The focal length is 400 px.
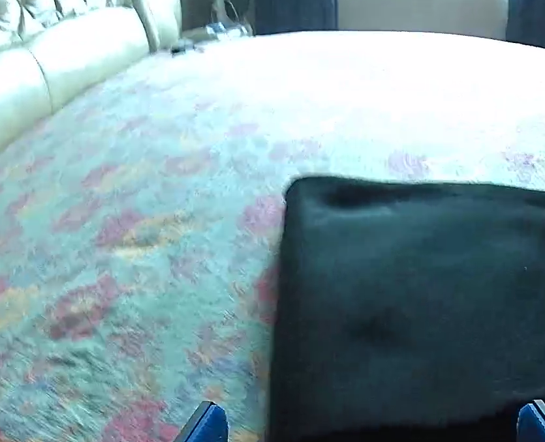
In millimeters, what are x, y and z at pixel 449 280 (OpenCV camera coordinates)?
(100, 33, 211)

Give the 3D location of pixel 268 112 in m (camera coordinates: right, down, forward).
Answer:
(-0.012, -0.182, 0.659)

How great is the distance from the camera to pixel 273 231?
35.7 centimetres

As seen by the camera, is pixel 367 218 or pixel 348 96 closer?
pixel 367 218

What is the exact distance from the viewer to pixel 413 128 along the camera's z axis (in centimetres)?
53.9

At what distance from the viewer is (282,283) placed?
24.1 cm

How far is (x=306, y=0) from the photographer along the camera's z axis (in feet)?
9.22

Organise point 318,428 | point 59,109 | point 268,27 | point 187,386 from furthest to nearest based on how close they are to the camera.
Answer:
point 268,27 > point 59,109 > point 187,386 > point 318,428

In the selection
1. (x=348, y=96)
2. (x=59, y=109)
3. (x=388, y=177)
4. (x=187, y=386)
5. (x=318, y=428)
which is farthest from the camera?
(x=59, y=109)

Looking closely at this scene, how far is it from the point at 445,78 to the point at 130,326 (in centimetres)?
78.6

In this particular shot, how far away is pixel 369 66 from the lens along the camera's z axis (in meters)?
0.90

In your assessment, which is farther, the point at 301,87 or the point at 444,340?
the point at 301,87

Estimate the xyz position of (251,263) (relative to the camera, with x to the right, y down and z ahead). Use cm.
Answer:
(-1.7, 3.3, 32.3)

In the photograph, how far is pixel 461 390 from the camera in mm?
151

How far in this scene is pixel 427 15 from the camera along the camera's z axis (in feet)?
9.18

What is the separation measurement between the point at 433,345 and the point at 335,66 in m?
0.88

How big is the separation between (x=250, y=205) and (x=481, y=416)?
0.30 metres

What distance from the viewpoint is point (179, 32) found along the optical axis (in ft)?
5.77

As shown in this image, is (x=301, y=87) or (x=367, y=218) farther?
(x=301, y=87)

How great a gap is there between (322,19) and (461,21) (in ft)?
3.66

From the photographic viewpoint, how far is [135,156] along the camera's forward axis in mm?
593

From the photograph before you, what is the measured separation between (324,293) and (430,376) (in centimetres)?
7.8

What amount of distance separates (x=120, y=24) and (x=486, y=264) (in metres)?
1.58
